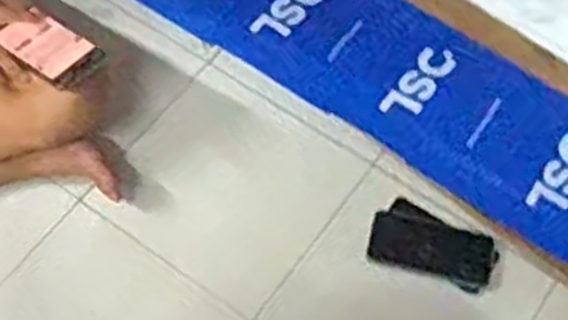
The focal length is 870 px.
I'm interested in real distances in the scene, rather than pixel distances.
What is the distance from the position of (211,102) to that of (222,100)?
0.055 ft

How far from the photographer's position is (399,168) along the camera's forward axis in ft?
4.21

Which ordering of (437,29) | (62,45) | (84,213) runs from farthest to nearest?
(437,29) > (84,213) > (62,45)

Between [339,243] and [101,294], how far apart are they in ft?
1.11

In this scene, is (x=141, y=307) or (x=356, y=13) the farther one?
(x=356, y=13)

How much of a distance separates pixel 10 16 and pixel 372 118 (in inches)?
21.63

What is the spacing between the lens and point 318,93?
1367mm

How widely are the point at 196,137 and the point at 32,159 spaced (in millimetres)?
240

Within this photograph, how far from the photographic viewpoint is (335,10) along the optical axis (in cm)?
139.2

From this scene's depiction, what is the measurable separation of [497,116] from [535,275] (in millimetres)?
244

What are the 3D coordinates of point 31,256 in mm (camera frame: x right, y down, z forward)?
(-349, 132, 1179)

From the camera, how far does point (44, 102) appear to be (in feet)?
3.68

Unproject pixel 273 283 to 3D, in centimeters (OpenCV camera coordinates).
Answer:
(-1.4, 17.0, 118.8)

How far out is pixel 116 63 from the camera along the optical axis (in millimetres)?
1302

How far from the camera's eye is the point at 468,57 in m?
1.32

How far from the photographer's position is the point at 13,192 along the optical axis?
47.70 inches

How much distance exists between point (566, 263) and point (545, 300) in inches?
2.82

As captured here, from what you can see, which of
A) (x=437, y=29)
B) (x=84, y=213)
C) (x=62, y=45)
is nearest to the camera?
(x=62, y=45)

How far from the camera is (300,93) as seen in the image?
1.38 m

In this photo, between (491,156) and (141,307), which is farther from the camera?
(491,156)

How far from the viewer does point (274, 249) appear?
1211mm

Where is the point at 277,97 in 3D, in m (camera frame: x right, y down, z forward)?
(-0.010, -0.098, 1.363)
